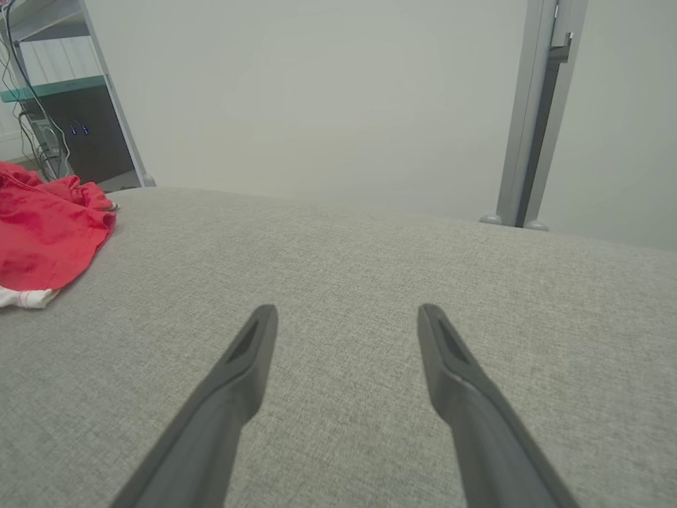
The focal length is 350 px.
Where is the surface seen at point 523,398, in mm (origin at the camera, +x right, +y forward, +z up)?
(74, 134, -58)

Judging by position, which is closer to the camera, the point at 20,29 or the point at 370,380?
the point at 370,380

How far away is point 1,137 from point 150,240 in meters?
2.62

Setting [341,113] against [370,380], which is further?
[341,113]

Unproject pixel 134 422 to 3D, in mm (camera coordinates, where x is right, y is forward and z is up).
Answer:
(-87, 141, -71)

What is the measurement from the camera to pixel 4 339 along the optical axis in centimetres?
20.1

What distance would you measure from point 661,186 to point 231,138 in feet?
2.60

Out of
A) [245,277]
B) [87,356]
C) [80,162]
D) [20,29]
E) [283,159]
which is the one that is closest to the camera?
[87,356]

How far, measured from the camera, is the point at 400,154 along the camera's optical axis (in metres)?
0.64

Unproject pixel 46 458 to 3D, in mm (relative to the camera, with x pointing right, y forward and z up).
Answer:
(-118, 131, -82)

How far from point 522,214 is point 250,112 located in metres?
0.57

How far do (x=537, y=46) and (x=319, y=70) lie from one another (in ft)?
1.15

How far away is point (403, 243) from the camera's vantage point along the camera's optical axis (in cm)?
27.0

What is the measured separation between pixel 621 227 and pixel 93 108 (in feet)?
6.92

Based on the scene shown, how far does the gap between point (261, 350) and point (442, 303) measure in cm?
13.2

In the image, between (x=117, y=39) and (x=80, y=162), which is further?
(x=80, y=162)

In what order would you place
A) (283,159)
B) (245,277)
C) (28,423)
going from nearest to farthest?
(28,423), (245,277), (283,159)

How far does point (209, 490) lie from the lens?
59 mm

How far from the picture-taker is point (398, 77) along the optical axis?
58.5 centimetres

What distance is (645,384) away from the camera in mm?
135

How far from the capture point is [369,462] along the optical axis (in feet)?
0.38

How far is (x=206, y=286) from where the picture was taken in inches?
9.05

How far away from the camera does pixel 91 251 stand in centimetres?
28.8
